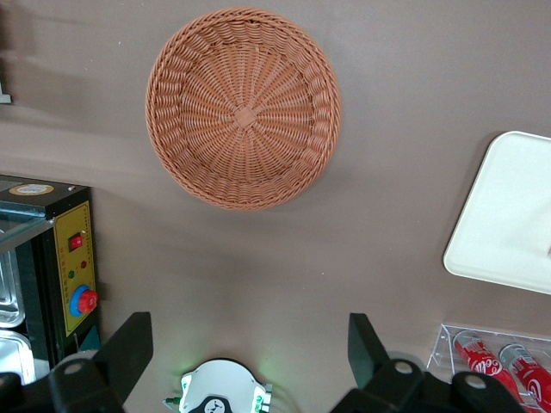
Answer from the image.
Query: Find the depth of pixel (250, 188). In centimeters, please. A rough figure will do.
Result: The camera is 57 centimetres from pixel (250, 188).
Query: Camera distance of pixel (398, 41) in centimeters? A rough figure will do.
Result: It's about 50 centimetres away.
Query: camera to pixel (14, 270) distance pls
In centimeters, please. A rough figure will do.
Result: The depth is 54 centimetres.
